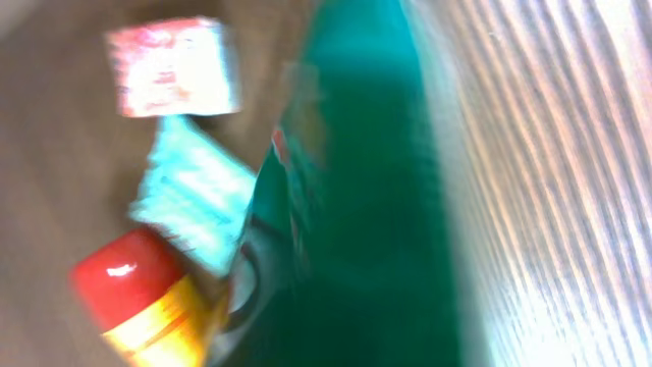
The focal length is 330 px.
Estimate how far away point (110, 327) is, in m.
0.215
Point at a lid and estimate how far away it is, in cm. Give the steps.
Location: (125, 275)
Endpoints: (107, 244), (146, 306)
Size in pixels = √((146 - 107)² + (306 - 244)²) = 73 px
Real size ≈ 4.9 cm
Distance from the camera = focal length × real size / size in pixels = 330 × 4.9 / 73 = 22.2 cm
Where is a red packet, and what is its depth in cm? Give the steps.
Location: (175, 80)
Endpoints: (164, 20), (179, 113)
Size in pixels = √((179 - 164)² + (113 - 20)²) = 94 px
Real size ≈ 5.7 cm
Distance from the camera = focal length × real size / size in pixels = 330 × 5.7 / 94 = 20.0 cm
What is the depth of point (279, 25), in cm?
20.9
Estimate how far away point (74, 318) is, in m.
0.315
